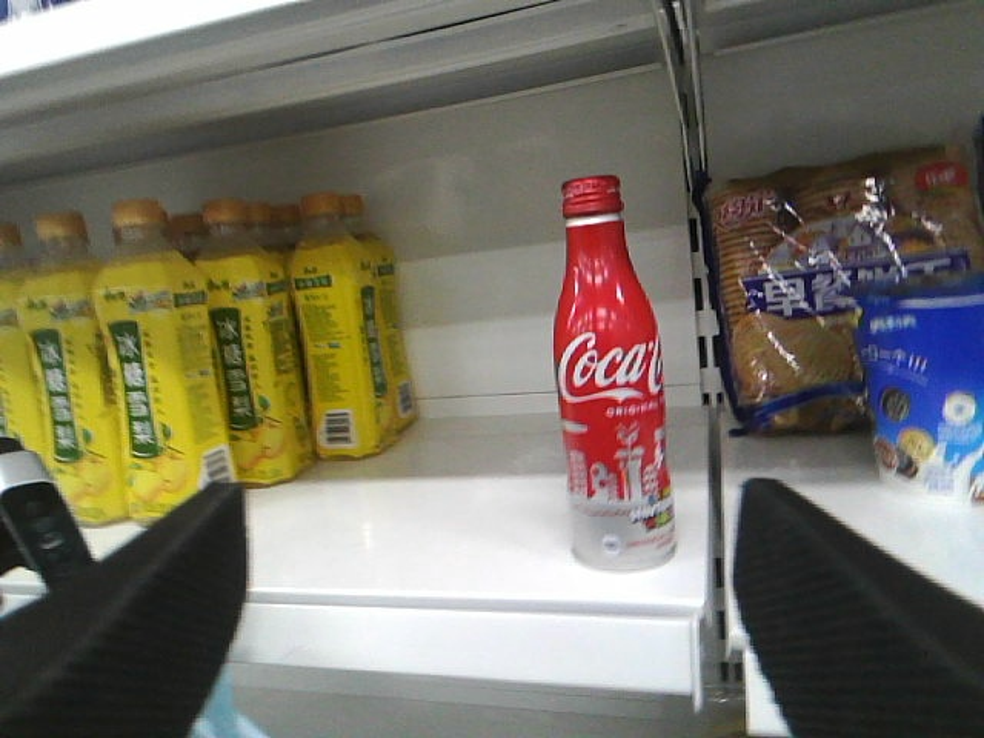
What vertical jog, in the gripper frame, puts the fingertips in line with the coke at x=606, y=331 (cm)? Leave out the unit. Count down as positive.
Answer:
4.9
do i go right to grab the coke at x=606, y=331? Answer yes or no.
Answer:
Yes.
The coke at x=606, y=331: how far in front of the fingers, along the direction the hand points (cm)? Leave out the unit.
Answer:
22.6
